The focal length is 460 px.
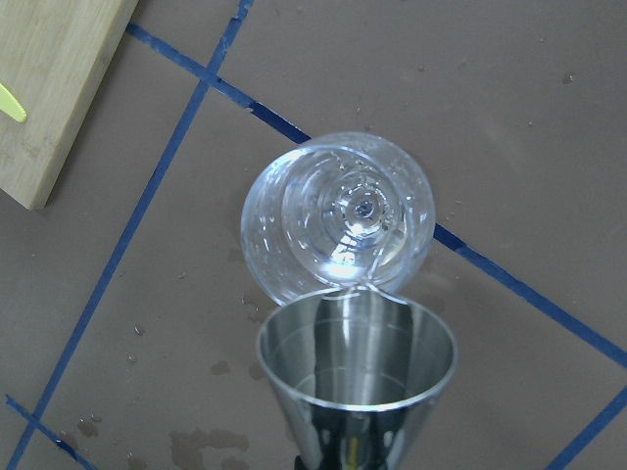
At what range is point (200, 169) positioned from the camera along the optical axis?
1.253 feet

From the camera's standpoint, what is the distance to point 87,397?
452 millimetres

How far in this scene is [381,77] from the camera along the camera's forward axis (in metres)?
0.334

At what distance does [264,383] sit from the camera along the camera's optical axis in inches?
15.74

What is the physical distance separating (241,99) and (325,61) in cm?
7.3

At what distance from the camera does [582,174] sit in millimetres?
311

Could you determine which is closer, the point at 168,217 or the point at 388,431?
the point at 388,431

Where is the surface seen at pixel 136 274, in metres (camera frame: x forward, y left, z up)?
(0.414, 0.161, -0.034)

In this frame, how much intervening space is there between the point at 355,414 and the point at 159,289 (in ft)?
0.936

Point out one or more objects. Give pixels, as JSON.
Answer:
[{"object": "jigger", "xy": [358, 367]}, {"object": "glass", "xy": [337, 219]}]

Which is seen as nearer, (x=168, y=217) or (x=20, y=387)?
(x=168, y=217)

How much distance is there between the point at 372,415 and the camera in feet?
0.563

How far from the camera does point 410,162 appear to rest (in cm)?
33.6

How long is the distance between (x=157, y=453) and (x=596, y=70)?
48.8 cm

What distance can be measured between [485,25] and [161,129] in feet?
0.862

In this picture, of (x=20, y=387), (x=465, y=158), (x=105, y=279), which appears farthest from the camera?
(x=20, y=387)

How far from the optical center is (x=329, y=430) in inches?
6.99

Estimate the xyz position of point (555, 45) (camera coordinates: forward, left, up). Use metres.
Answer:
(0.303, -0.162, 0.128)
